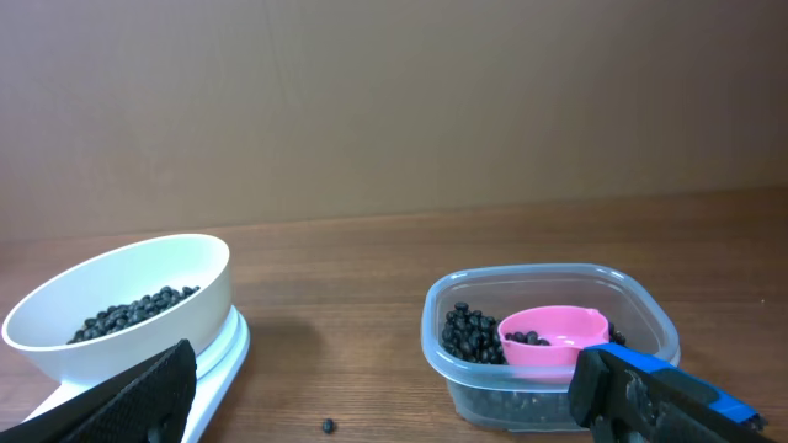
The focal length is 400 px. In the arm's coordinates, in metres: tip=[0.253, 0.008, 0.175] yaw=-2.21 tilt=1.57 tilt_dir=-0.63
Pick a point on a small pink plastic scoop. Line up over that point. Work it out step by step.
Small pink plastic scoop: pixel (570, 325)
Going straight down, the gripper lands: below the image
Error right in the image ≈ 0.119 m
Error up in the image ≈ 0.170 m
Image right, in the arm's axes = (cos(yaw), sin(yaw)) = (cos(-2.21), sin(-2.21)) = (-0.597, -0.803)
Image up, in the arm's axes = (-sin(yaw), cos(yaw)) = (0.803, -0.597)
Move = error right · image right + error up · image up = 0.119 · (-0.597, -0.803) + 0.170 · (0.803, -0.597) = (0.065, -0.197) m
Target = tip + move = (0.253, 0.008) + (0.065, -0.197) = (0.318, -0.189) m
Distance to move = √(0.065² + (-0.197)²) = 0.207 m
Lined up to begin with (within 0.02 m)? 0.207 ≥ 0.02, so no
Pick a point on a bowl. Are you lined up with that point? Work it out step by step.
Bowl: pixel (179, 260)
Going straight down, the gripper lands: below the image
Error right in the image ≈ -0.235 m
Error up in the image ≈ 0.280 m
Image right, in the arm's axes = (cos(yaw), sin(yaw)) = (cos(-2.21), sin(-2.21)) = (-0.597, -0.803)
Image up, in the arm's axes = (-sin(yaw), cos(yaw)) = (0.803, -0.597)
Move = error right · image right + error up · image up = -0.235 · (-0.597, -0.803) + 0.280 · (0.803, -0.597) = (0.365, 0.022) m
Target = tip + move = (0.253, 0.008) + (0.365, 0.022) = (0.618, 0.030) m
Distance to move = √(0.365² + 0.022²) = 0.366 m
Lined up (within 0.02 m)? 0.366 ≥ 0.02, so no
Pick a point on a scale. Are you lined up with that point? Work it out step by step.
Scale: pixel (219, 358)
Going straight down, the gripper lands: below the image
Error right in the image ≈ -0.169 m
Error up in the image ≈ 0.185 m
Image right, in the arm's axes = (cos(yaw), sin(yaw)) = (cos(-2.21), sin(-2.21)) = (-0.597, -0.803)
Image up, in the arm's axes = (-sin(yaw), cos(yaw)) = (0.803, -0.597)
Move = error right · image right + error up · image up = -0.169 · (-0.597, -0.803) + 0.185 · (0.803, -0.597) = (0.249, 0.025) m
Target = tip + move = (0.253, 0.008) + (0.249, 0.025) = (0.502, 0.033) m
Distance to move = √(0.249² + 0.025²) = 0.250 m
Lined up (within 0.02 m)? 0.250 ≥ 0.02, so no
